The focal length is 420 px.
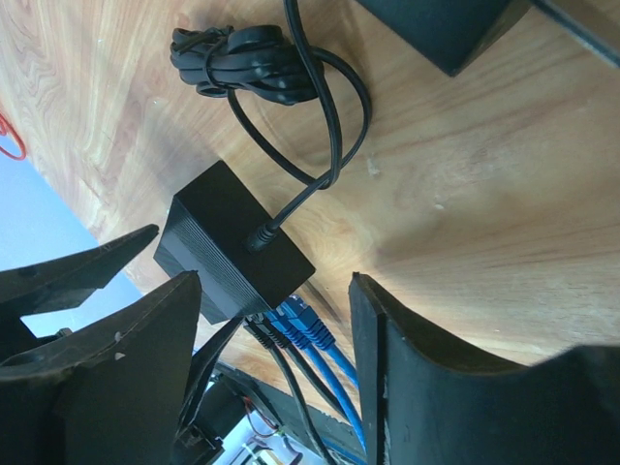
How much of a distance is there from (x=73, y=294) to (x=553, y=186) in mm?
248

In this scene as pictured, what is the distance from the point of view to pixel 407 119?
0.338 feet

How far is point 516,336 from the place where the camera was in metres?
0.13

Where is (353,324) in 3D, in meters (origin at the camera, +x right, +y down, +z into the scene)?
(0.013, 0.028, 0.126)

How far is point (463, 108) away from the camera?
0.09m

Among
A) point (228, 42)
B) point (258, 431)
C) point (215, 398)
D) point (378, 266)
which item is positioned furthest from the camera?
point (258, 431)

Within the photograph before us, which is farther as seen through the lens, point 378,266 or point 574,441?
point 378,266

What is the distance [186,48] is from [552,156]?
0.10 metres

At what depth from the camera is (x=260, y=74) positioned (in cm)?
9.9

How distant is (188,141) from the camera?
0.645 ft

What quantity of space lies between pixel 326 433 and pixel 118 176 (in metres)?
0.30

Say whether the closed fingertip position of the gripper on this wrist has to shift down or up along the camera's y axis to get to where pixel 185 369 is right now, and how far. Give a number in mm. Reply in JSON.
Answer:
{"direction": "down", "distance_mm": 22}

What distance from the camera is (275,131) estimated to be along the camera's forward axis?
5.64 inches

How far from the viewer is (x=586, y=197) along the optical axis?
0.09 metres

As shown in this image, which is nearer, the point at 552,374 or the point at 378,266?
the point at 552,374

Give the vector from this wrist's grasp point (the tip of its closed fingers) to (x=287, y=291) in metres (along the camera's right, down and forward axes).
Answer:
(0.004, 0.008, 0.032)

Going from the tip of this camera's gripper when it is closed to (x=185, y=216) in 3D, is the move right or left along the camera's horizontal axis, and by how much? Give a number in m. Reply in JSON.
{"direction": "left", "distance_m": 0.039}

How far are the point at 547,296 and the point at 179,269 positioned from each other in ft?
0.64

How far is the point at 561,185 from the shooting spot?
88 mm

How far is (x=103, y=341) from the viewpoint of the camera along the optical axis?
8.1 centimetres

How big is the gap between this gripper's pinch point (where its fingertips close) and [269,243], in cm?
3.1

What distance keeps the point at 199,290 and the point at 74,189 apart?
49.0 centimetres

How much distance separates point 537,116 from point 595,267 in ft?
0.12

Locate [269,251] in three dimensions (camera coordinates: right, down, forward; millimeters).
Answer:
(-18, 8, 181)

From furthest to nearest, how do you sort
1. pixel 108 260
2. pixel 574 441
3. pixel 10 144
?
pixel 10 144, pixel 108 260, pixel 574 441

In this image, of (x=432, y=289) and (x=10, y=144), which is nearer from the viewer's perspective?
(x=432, y=289)

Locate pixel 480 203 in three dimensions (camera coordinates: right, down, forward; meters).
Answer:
(0.042, -0.007, 0.105)
